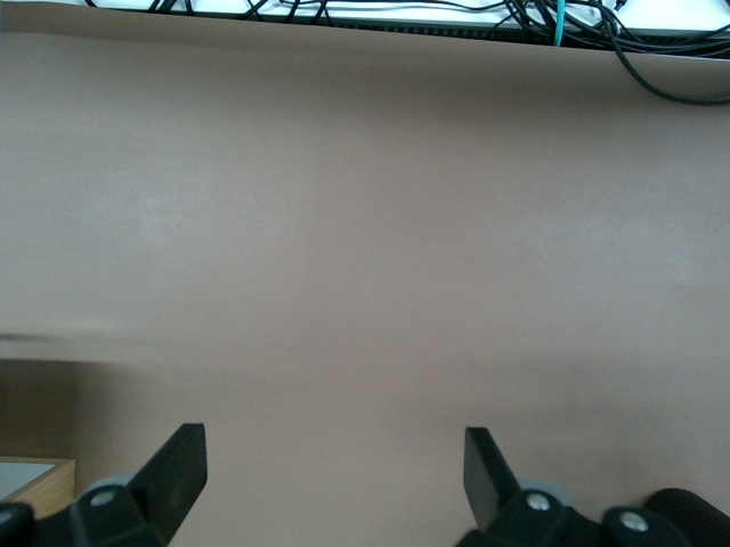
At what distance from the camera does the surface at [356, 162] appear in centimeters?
54.3 cm

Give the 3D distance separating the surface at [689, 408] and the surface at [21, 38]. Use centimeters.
94.7 cm

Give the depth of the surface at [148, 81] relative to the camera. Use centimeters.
53.8 cm

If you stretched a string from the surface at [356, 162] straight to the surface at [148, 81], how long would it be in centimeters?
27.4 cm

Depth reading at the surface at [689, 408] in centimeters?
55.2 cm

